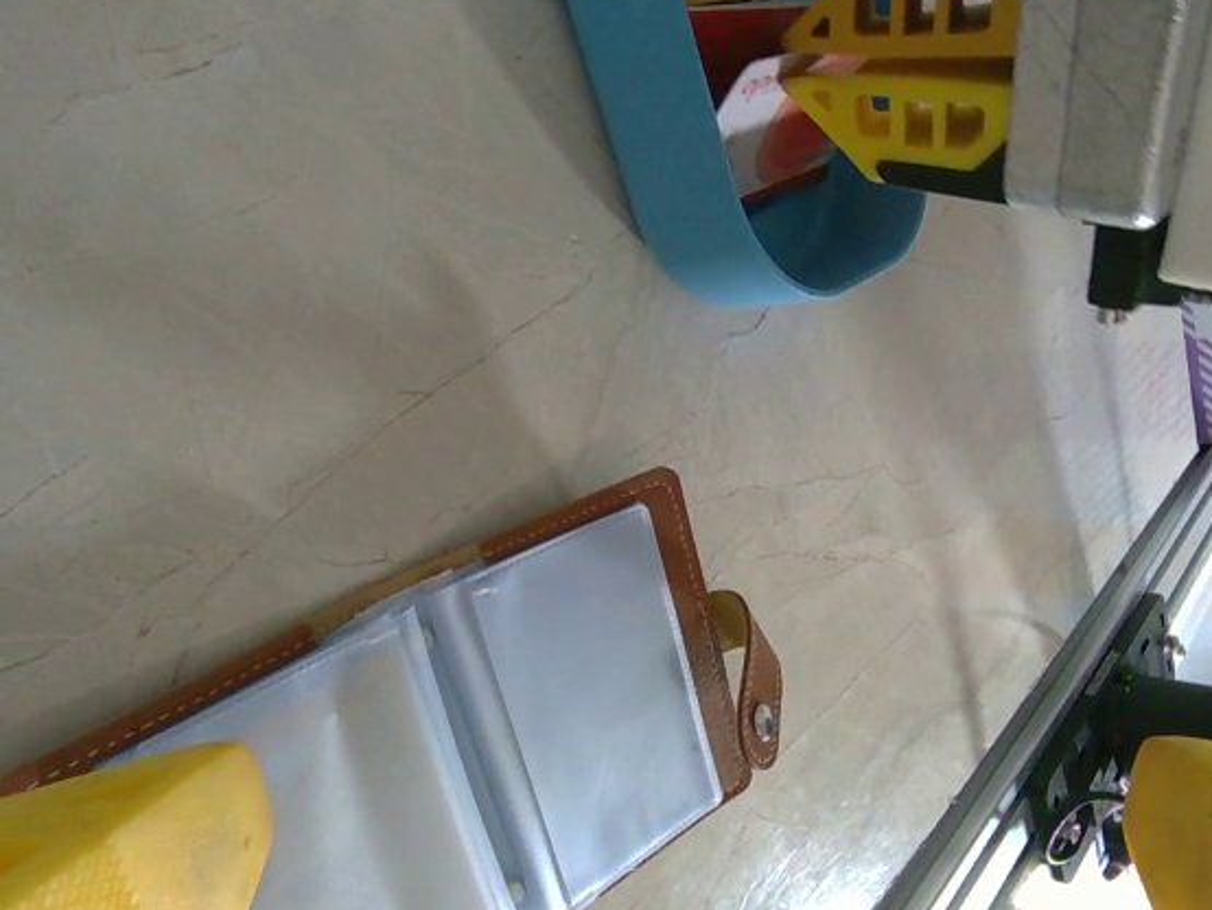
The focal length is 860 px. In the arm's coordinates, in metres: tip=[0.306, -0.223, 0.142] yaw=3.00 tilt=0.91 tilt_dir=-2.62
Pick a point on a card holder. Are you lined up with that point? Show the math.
Card holder: pixel (572, 703)
Going straight down, the gripper lands at: (292, 662)
Offset right in the image ~ 0.069 m
Offset up in the image ~ -0.018 m
Image right, in the arm's axes = (cos(yaw), sin(yaw)) = (cos(3.00), sin(3.00)) = (-0.990, 0.141)
Image up, in the arm's axes = (-sin(yaw), cos(yaw)) = (-0.141, -0.990)
Move = offset right * image right + offset up * image up = 0.069 * (-0.990, 0.141) + (-0.018) * (-0.141, -0.990) = (-0.066, 0.028) m
Goal = tip + move = (0.306, -0.223) + (-0.066, 0.028) = (0.240, -0.195) m
Length of the move = sqrt((-0.066)**2 + 0.028**2) = 0.072 m
Lined up (within 0.02 m)? 0.072 >= 0.02, so no
